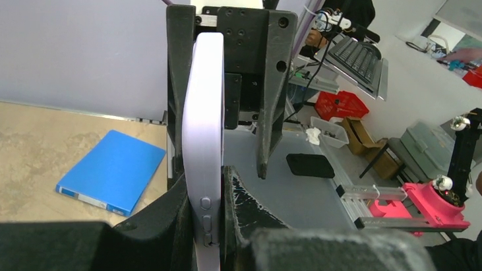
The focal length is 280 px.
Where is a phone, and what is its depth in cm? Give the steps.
Location: (204, 134)
Edge pixels: (182, 155), (222, 156)
Apparent span = sqrt((222 - 182)**2 + (156 - 155)**2) = 40 px
Physical span ~ 1.2 cm
Depth = focal length * physical span / apparent span = 280 * 1.2 / 40 = 8.4 cm
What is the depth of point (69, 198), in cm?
57.5
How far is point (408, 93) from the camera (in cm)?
251.1
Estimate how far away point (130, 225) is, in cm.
7.5
